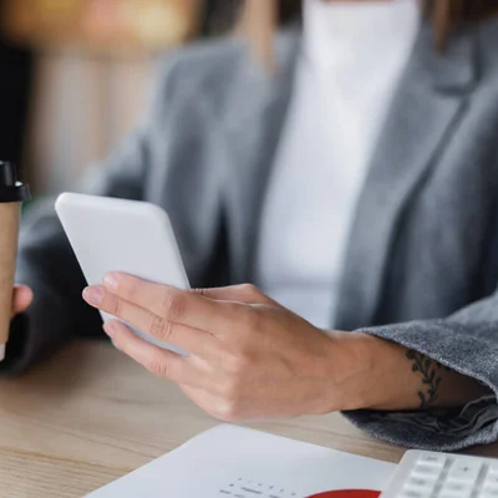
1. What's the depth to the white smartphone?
It's roughly 28.5 in from the lens.
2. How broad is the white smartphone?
I'd say 2.3 in.
